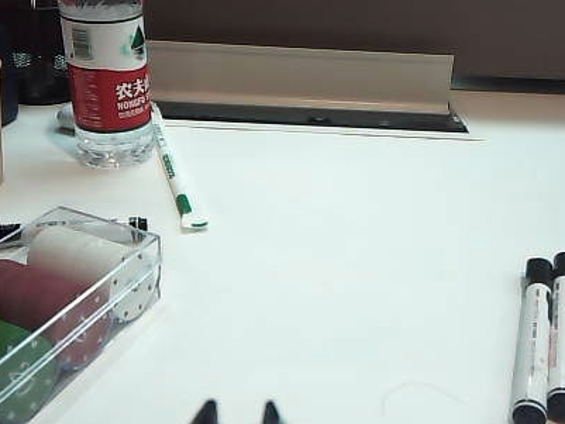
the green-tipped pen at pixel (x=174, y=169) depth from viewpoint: 0.525 m
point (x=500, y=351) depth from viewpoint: 0.358 m
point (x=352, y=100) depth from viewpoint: 0.707 m
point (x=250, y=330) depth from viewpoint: 0.365 m
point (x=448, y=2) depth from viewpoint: 0.689 m
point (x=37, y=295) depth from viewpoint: 0.329 m
